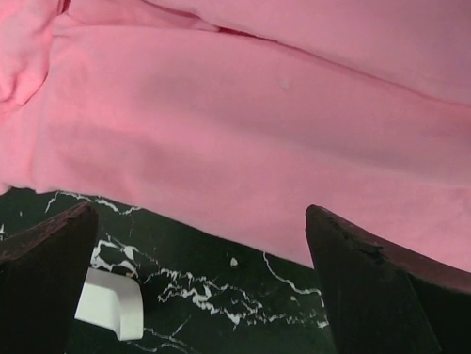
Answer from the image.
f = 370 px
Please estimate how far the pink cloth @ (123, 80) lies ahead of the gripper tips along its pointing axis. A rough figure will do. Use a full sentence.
In the pointing direction, the distance still to close between the jaws and the pink cloth @ (123, 80) is 9 centimeters.
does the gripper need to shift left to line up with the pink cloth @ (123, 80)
yep
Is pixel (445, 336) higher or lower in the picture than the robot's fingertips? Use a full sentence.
Pixel (445, 336) is lower in the picture.
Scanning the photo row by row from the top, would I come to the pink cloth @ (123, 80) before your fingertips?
Yep.
